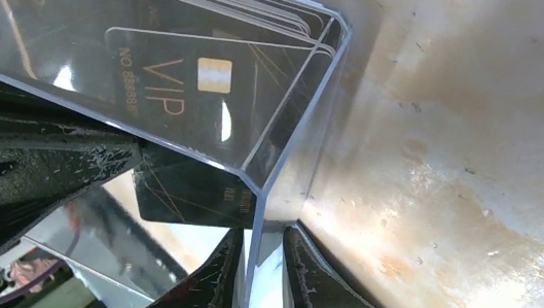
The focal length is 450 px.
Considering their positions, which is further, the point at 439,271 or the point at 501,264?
the point at 439,271

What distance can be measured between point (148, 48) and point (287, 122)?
0.046 m

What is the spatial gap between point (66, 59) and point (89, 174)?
0.107 ft

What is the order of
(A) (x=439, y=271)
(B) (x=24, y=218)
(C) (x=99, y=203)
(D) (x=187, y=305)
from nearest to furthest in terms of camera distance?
(D) (x=187, y=305) → (B) (x=24, y=218) → (A) (x=439, y=271) → (C) (x=99, y=203)

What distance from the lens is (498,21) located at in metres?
0.094

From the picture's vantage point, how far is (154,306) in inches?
3.22

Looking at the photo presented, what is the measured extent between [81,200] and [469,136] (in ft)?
1.483

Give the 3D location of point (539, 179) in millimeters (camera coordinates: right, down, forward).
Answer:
(65, 6, 106)

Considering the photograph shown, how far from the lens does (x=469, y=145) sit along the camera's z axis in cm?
11.5

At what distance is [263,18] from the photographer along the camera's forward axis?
13.5cm

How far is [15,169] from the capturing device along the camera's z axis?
4.24 inches

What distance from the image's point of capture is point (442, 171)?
126 millimetres

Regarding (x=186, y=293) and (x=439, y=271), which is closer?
(x=186, y=293)

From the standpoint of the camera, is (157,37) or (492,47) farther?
(157,37)

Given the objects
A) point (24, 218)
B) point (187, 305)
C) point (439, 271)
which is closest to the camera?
point (187, 305)

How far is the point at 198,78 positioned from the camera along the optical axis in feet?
0.432

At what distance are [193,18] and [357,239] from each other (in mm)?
101

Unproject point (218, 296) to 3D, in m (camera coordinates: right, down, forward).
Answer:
(-0.011, 0.028, 0.087)

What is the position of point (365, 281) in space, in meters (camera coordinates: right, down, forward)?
(0.039, 0.054, 0.185)

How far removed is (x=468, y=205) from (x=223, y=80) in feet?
0.260

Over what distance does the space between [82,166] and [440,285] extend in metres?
0.122

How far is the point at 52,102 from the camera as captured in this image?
0.117 meters

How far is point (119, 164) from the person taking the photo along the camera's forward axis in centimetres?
13.0
